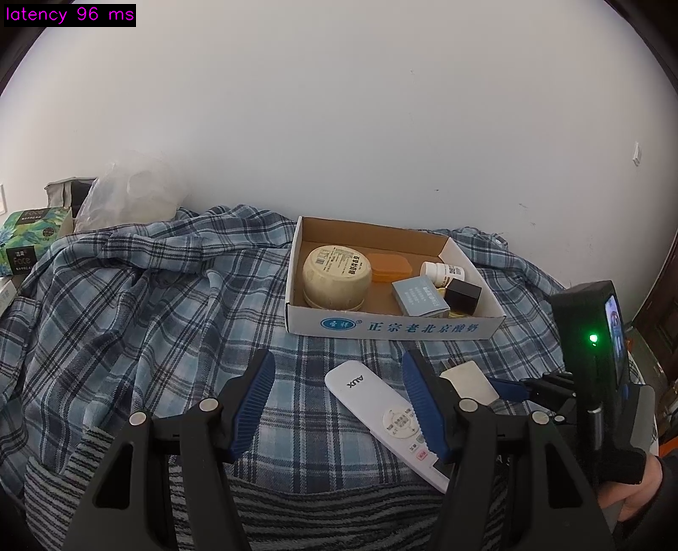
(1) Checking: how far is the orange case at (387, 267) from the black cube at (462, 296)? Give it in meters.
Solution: The distance is about 0.102m.
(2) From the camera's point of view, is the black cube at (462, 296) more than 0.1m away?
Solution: Yes.
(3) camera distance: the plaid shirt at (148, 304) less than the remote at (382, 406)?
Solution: No.
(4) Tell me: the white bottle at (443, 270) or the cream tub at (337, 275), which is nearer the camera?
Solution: The cream tub, it seems.
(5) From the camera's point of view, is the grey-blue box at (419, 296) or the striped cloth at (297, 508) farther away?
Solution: The grey-blue box is further away.
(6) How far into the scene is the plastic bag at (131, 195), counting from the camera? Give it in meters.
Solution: Approximately 0.254m.
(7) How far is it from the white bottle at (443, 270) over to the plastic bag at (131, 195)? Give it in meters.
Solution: approx 0.438m
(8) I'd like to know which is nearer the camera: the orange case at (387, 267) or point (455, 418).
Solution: Point (455, 418), it seems.
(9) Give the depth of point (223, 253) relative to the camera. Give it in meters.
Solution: About 0.302m from the camera.
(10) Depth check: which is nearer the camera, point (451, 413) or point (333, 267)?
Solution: That would be point (451, 413).
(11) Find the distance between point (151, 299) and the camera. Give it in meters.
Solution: It's roughly 0.235m from the lens.
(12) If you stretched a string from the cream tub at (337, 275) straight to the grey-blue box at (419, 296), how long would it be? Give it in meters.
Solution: 0.099m or so.
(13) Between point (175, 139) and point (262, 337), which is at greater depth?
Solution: My answer is point (175, 139).
